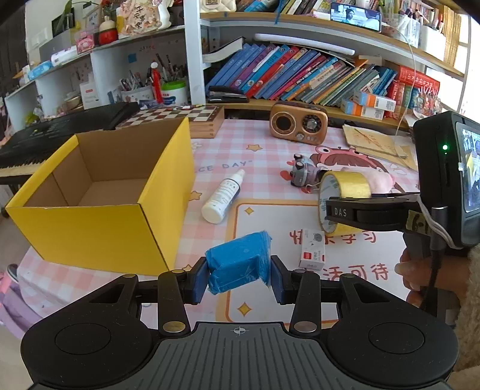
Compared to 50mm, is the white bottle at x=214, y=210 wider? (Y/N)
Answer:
N.
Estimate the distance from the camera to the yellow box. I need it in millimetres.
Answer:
174mm.
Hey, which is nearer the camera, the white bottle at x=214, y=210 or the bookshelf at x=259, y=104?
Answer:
The white bottle.
